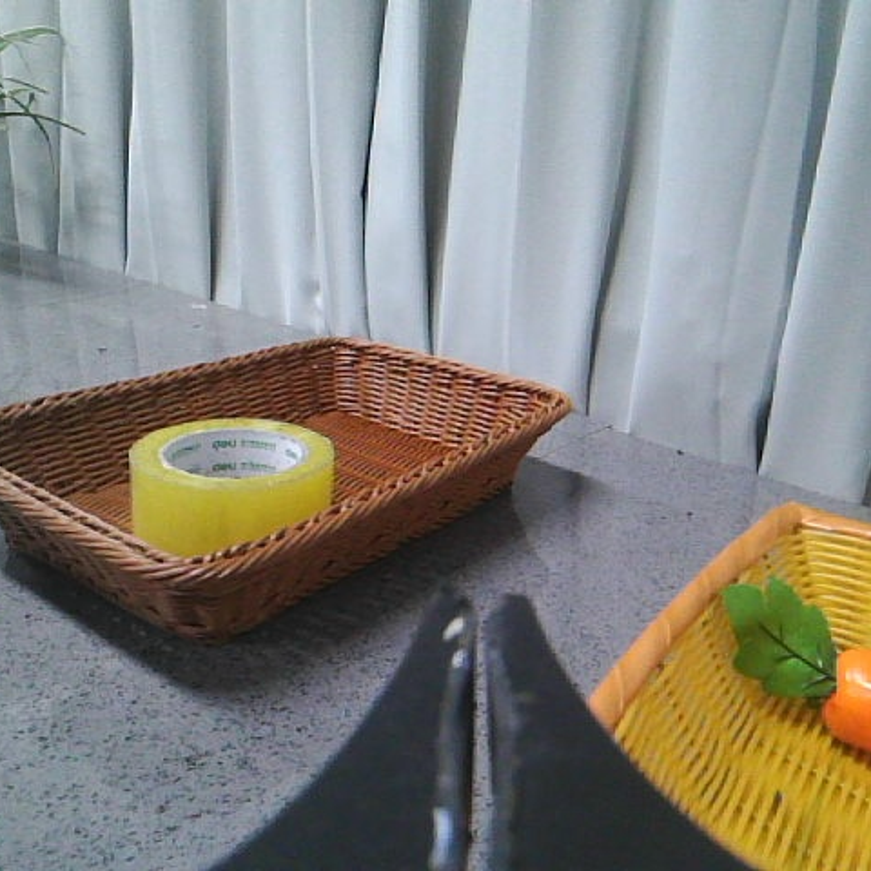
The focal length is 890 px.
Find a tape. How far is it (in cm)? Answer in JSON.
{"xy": [224, 481], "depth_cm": 45.6}
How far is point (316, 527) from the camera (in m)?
0.416
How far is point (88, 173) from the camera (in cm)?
119.9
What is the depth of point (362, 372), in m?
0.715
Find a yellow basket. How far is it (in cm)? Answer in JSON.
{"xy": [748, 761], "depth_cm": 36.6}
